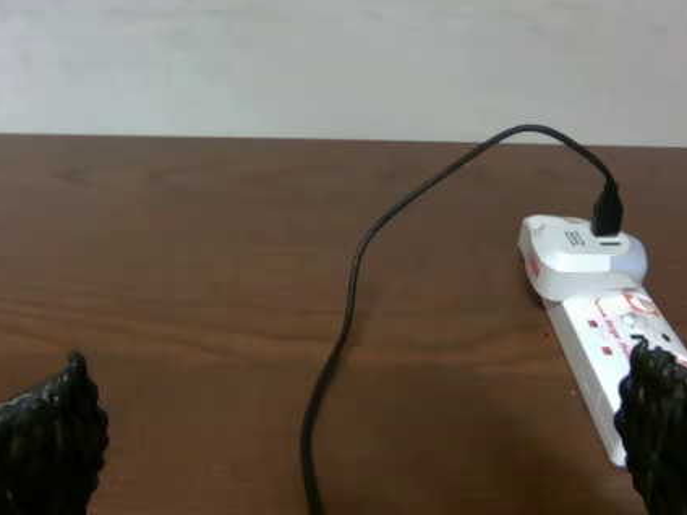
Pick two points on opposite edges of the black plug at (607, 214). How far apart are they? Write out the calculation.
Actual size: about 3.3 cm
Edge pixels: (604, 235), (612, 184)
Size in pixels = sqrt((612 - 604)^2 + (235 - 184)^2) = 52 px
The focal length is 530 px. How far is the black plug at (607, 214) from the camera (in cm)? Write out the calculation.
Distance = focal length * actual size / size in pixels = 530 * 3.3 / 52 = 33.6 cm
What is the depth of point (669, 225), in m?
0.45
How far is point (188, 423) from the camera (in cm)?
28.5
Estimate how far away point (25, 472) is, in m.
0.07
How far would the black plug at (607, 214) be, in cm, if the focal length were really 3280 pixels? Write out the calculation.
Distance = focal length * actual size / size in pixels = 3280 * 3.3 / 52 = 208.2 cm
